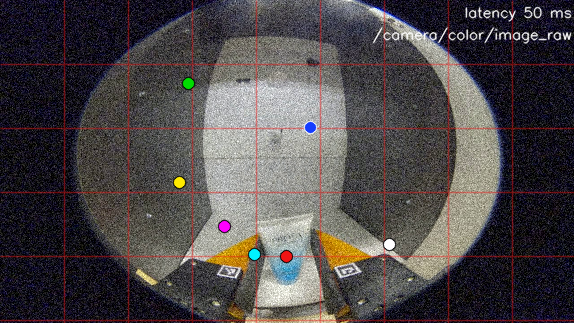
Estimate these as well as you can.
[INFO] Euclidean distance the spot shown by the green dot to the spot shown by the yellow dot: 22.6 centimetres
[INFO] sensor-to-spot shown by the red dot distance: 11.4 centimetres
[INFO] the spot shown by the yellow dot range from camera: 20.8 centimetres
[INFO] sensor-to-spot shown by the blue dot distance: 37.3 centimetres
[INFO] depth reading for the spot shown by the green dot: 19.5 centimetres
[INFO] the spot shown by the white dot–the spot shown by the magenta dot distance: 37.9 centimetres
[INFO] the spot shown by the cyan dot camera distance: 9.3 centimetres
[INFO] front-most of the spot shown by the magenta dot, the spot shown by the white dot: the spot shown by the white dot
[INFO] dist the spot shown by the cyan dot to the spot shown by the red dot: 3.9 centimetres
